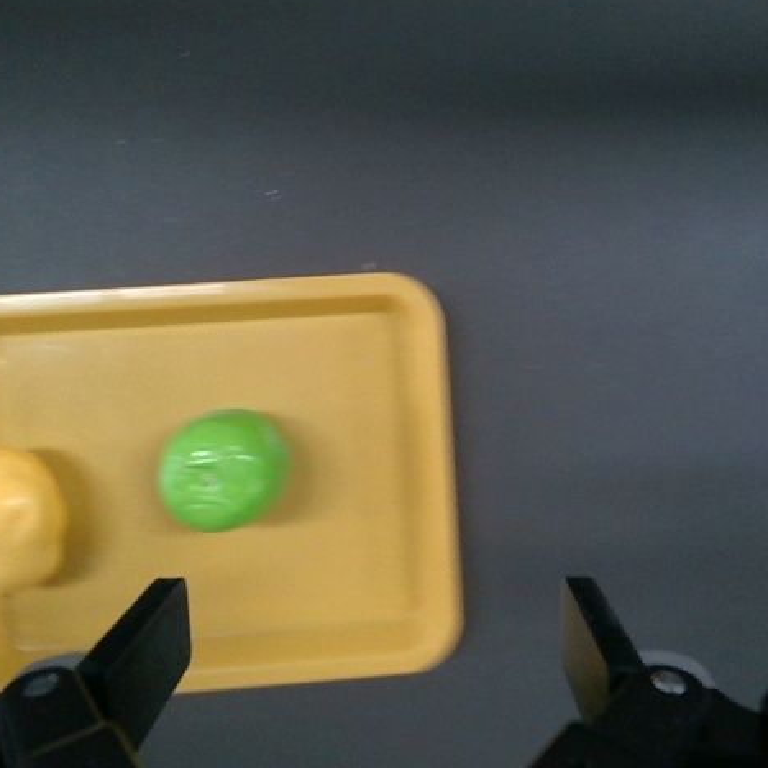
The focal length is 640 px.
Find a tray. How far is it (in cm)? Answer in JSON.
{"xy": [332, 588], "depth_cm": 44.2}
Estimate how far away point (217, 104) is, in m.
0.421
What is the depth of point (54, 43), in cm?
41.4
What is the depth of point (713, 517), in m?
0.455
